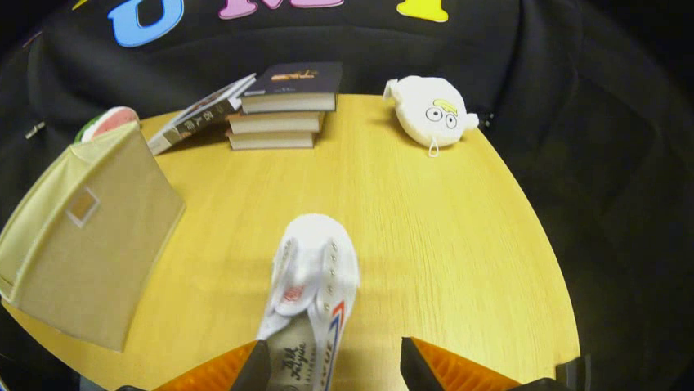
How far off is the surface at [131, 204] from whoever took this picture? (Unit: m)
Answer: 0.247 meters
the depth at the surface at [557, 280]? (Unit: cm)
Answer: 26.2 centimeters
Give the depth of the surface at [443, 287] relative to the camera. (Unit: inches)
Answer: 10.7 inches
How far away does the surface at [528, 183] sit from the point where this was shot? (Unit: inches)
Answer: 31.3 inches
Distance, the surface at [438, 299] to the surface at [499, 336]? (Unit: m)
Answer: 0.089 meters
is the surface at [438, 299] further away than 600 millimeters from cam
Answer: No
